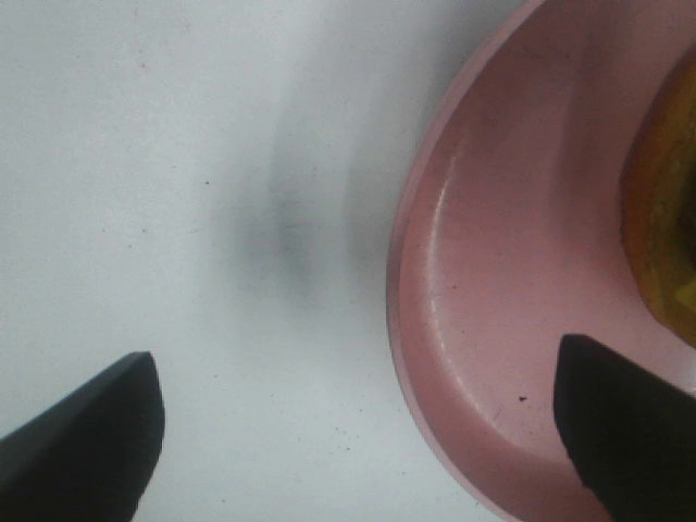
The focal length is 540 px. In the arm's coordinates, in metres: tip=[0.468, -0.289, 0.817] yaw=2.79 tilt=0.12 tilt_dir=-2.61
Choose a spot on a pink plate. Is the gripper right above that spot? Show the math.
Pink plate: pixel (491, 284)
Spot straight below the gripper: (331, 291)
Offset right in the image: about 0.052 m
Offset up in the image: about 0.002 m
Image right, in the arm's axes = (cos(yaw), sin(yaw)) = (cos(2.79), sin(2.79)) = (-0.939, 0.344)
Image up, in the arm's axes = (-sin(yaw), cos(yaw)) = (-0.344, -0.939)
Move = offset right * image right + offset up * image up = 0.052 * (-0.939, 0.344) + 0.002 * (-0.344, -0.939) = (-0.050, 0.016) m
New position = tip + move = (0.468, -0.289) + (-0.050, 0.016) = (0.418, -0.273) m
Distance to move = sqrt((-0.050)^2 + 0.016^2) = 0.052 m
Lined up (within 0.02 m)? 0.052 >= 0.02, so no
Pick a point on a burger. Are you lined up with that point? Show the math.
Burger: pixel (668, 196)
Spot straight below the gripper: (331, 291)
Offset right in the image: about 0.093 m
Offset up in the image: about 0.034 m
Image right, in the arm's axes = (cos(yaw), sin(yaw)) = (cos(2.79), sin(2.79)) = (-0.939, 0.344)
Image up, in the arm's axes = (-sin(yaw), cos(yaw)) = (-0.344, -0.939)
Move = offset right * image right + offset up * image up = 0.093 * (-0.939, 0.344) + 0.034 * (-0.344, -0.939) = (-0.099, 0.000) m
New position = tip + move = (0.468, -0.289) + (-0.099, 0.000) = (0.369, -0.289) m
Distance to move = sqrt((-0.099)^2 + 0.000^2) = 0.099 m
Lined up (within 0.02 m)? 0.099 >= 0.02, so no
